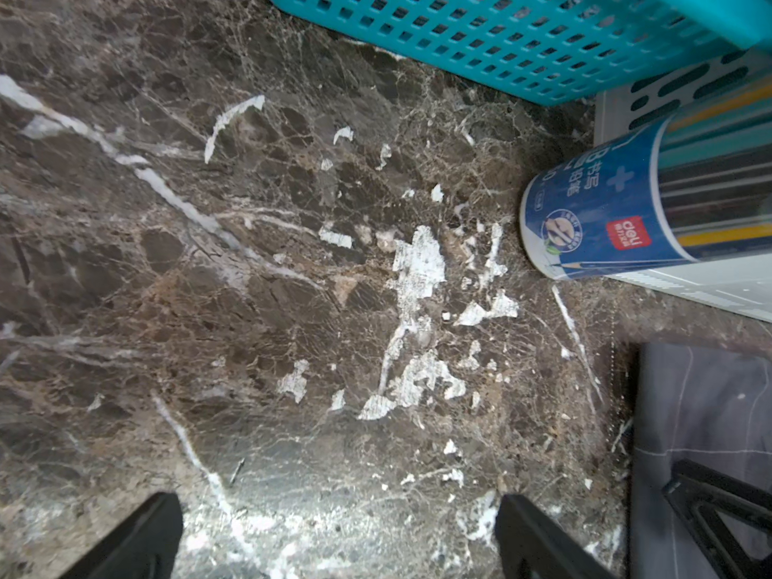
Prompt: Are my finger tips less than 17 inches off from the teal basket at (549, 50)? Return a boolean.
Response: True

